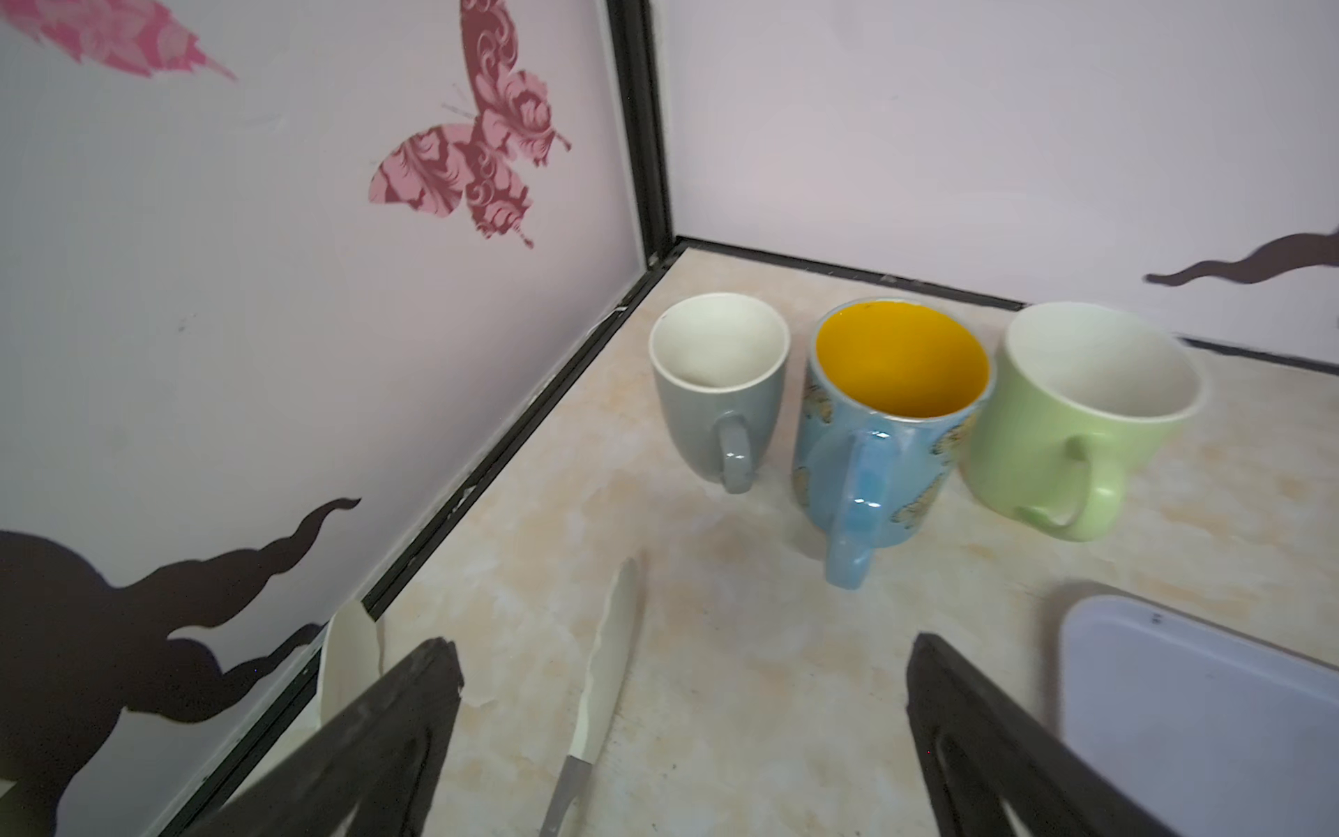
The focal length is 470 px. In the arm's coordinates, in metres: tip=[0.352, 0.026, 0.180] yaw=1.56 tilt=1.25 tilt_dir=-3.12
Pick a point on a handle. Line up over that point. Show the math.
Handle: pixel (862, 513)
Going straight down, the gripper lands at: (707, 793)
Error right in the image ~ 0.071 m
Error up in the image ~ 0.075 m
Image right, in the arm's axes = (cos(yaw), sin(yaw)) = (cos(1.56), sin(1.56)) = (0.011, 1.000)
Image up, in the arm's axes = (-sin(yaw), cos(yaw)) = (-1.000, 0.011)
Move = error right * image right + error up * image up = 0.071 * (0.011, 1.000) + 0.075 * (-1.000, 0.011) = (-0.074, 0.072) m
Target = tip + move = (0.352, 0.026) + (-0.074, 0.072) = (0.278, 0.098) m
Length of the move = sqrt((-0.074)**2 + 0.072**2) = 0.103 m
Lined up to begin with (within 0.02 m)? 0.103 >= 0.02, so no
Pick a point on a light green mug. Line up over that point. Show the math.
Light green mug: pixel (1099, 385)
Going straight down, the gripper lands at: (707, 793)
Error right in the image ~ 0.222 m
Error up in the image ~ 0.153 m
Image right, in the arm's axes = (cos(yaw), sin(yaw)) = (cos(1.56), sin(1.56)) = (0.011, 1.000)
Image up, in the arm's axes = (-sin(yaw), cos(yaw)) = (-1.000, 0.011)
Move = error right * image right + error up * image up = 0.222 * (0.011, 1.000) + 0.153 * (-1.000, 0.011) = (-0.151, 0.224) m
Target = tip + move = (0.352, 0.026) + (-0.151, 0.224) = (0.201, 0.250) m
Length of the move = sqrt((-0.151)**2 + 0.224**2) = 0.270 m
Lined up to begin with (within 0.02 m)? 0.270 >= 0.02, so no
